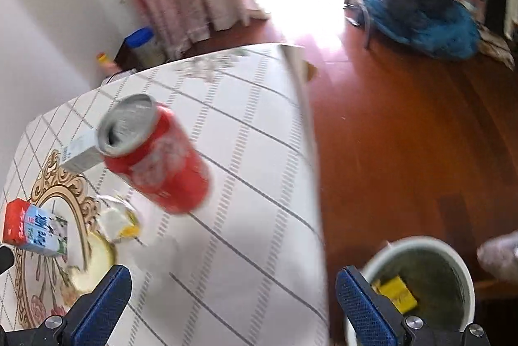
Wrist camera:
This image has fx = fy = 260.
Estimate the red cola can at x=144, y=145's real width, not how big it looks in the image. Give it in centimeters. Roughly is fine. 5 centimeters
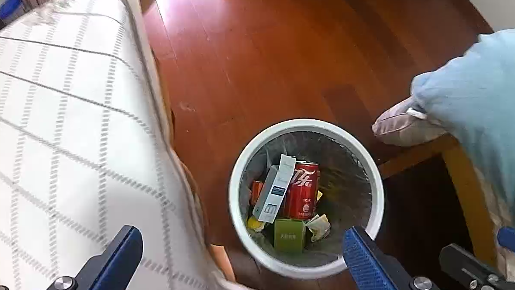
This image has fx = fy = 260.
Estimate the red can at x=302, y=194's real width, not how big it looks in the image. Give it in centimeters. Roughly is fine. 6 centimeters
